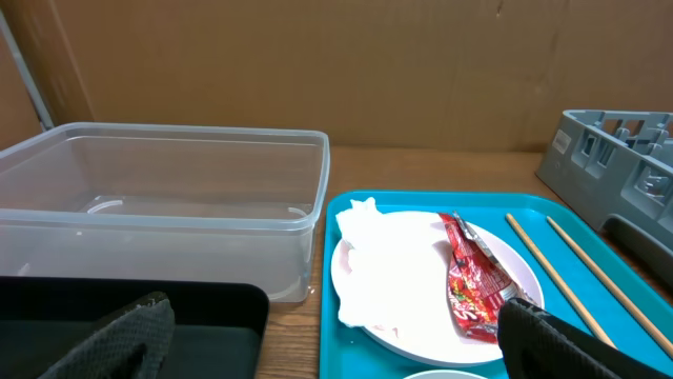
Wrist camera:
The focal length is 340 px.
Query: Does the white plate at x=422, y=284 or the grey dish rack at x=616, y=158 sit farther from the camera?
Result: The grey dish rack
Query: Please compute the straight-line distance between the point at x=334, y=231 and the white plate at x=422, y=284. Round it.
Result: 11 centimeters
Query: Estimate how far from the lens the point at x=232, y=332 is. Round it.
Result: 27 centimeters
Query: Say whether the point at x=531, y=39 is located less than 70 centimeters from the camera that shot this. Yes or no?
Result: Yes
